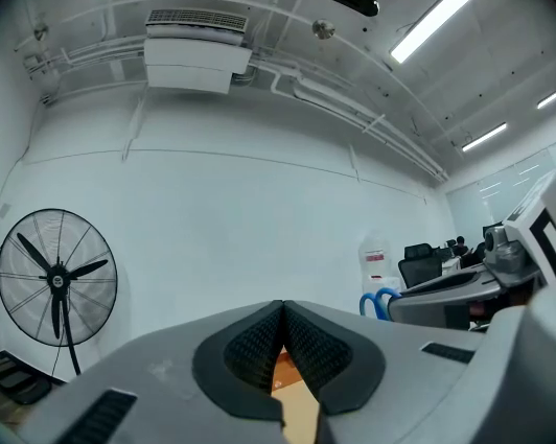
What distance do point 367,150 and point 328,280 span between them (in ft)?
7.274

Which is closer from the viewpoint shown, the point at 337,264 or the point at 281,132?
the point at 337,264

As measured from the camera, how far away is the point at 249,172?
4.415 feet

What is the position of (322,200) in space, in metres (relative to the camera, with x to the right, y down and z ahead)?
(0.454, -0.226, 1.572)

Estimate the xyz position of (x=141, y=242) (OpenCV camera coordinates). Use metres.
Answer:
(-0.931, 0.140, 0.878)

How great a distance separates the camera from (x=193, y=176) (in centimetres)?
115.1

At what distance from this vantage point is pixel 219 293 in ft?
3.254

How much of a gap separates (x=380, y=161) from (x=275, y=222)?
7.811 feet

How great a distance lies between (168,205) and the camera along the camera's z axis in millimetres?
1019

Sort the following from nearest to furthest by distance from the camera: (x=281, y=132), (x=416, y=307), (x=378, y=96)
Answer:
(x=416, y=307) → (x=281, y=132) → (x=378, y=96)

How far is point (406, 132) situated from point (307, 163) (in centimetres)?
247.1

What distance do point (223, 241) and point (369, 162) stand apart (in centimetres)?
239.4

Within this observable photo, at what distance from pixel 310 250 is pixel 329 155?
1252mm

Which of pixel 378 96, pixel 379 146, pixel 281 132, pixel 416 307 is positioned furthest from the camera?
pixel 379 146

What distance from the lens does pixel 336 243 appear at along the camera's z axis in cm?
148.1

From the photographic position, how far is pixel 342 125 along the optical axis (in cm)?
222.7

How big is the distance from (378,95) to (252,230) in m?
3.166

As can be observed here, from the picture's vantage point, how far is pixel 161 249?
924 mm

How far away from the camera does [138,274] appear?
2.681 ft

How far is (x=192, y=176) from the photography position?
45.16 inches

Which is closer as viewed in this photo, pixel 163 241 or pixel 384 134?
pixel 163 241

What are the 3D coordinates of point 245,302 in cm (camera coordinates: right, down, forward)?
(-23.4, 57.2, 103.3)

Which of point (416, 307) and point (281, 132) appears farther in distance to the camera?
point (281, 132)
